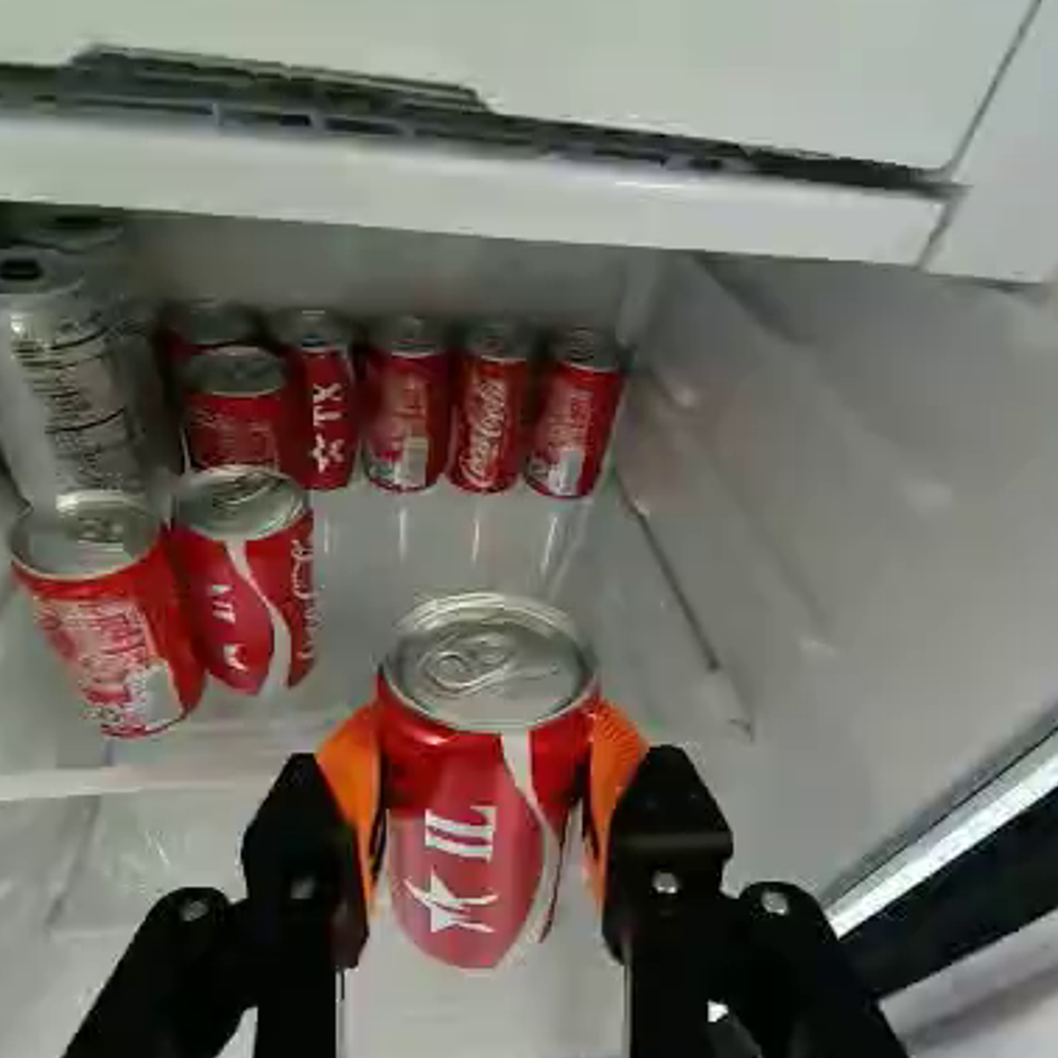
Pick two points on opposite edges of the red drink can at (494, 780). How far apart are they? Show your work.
Physical size ≈ 4.5 cm
Opposite edges: (382, 780), (583, 780)
Size in pixels = 583 - 382 = 201 px
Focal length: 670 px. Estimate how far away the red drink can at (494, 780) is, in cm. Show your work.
Depth = focal length · physical size / size in pixels = 670 · 4.5 / 201 = 15.0 cm
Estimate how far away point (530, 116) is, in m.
0.150
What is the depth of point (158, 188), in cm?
15.2
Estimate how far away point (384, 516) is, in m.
0.488
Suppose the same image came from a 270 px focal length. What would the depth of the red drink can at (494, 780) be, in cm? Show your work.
Depth = focal length · physical size / size in pixels = 270 · 4.5 / 201 = 6.0 cm
